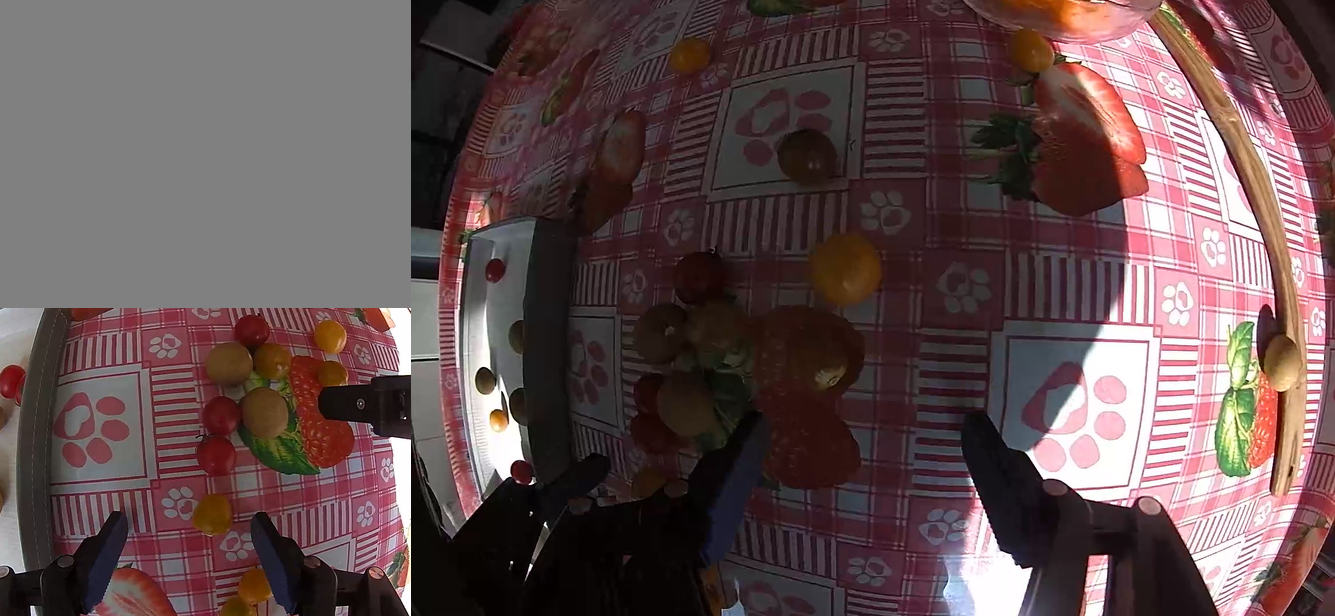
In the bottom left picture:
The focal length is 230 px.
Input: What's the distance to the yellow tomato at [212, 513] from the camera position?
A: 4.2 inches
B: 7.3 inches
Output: A: 4.2 inches
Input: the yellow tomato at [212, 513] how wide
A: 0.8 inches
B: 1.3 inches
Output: A: 0.8 inches
